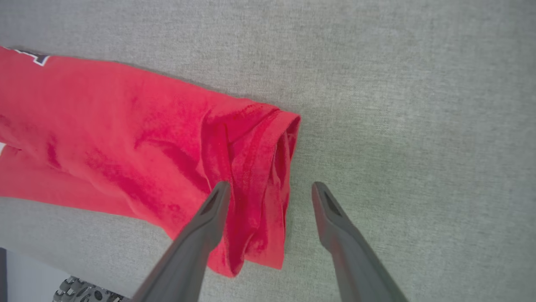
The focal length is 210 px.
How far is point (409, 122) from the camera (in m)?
0.132
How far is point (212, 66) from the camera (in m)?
0.155
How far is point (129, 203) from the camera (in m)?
0.174
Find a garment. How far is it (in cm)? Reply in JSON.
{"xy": [125, 139], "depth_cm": 16.7}
